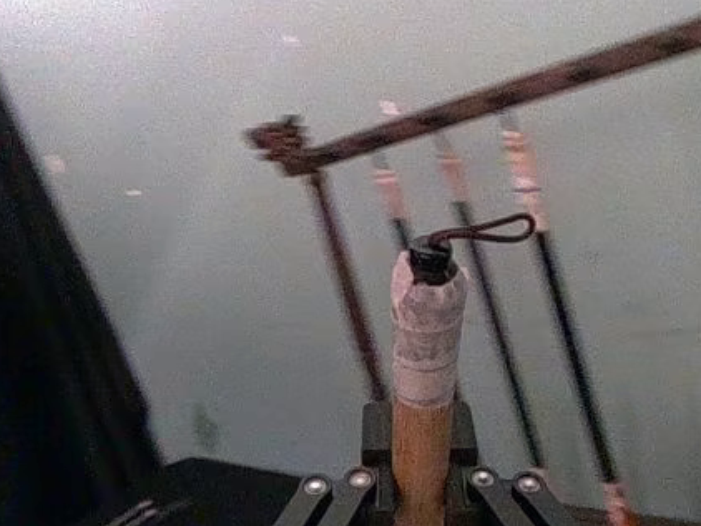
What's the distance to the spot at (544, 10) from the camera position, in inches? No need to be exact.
16
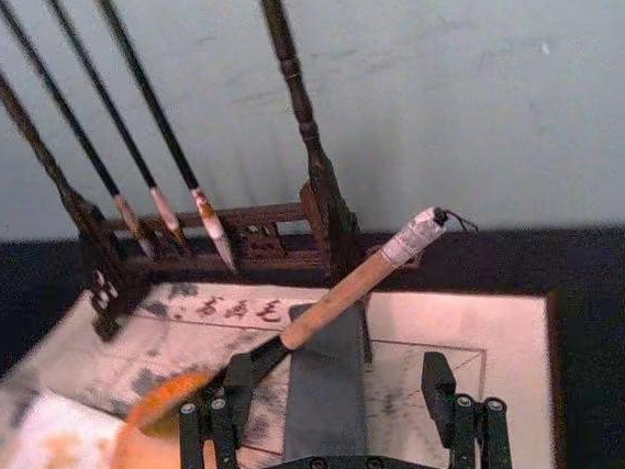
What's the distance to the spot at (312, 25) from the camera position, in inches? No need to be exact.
14
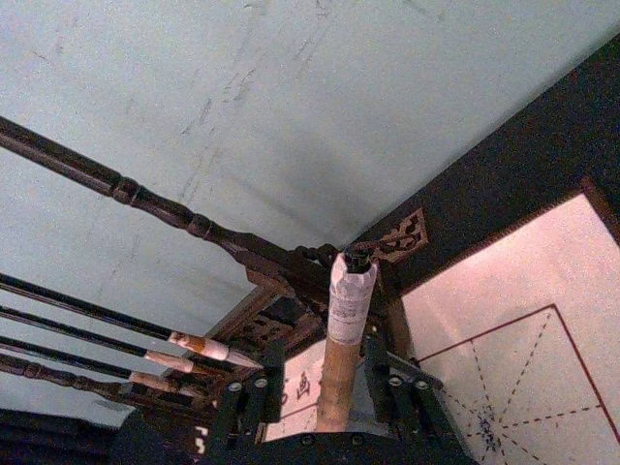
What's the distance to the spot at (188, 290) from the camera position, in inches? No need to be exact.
18
